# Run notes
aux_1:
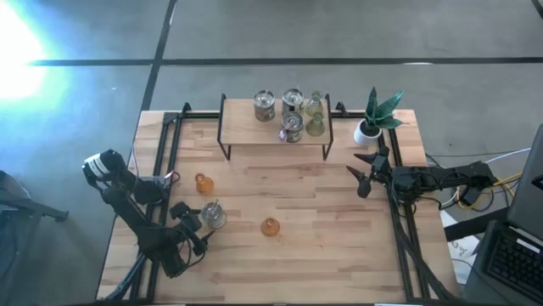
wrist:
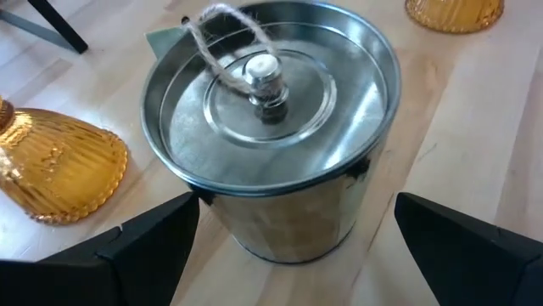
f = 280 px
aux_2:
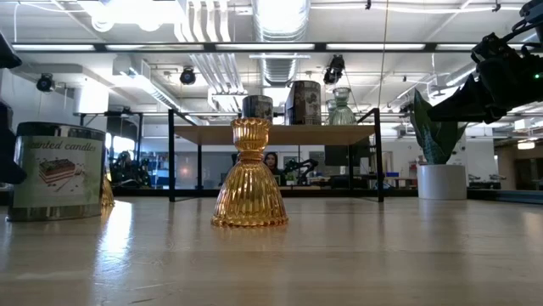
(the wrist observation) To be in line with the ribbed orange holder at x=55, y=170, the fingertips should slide 13 centimeters to the left.
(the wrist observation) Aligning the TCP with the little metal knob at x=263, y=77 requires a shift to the left.
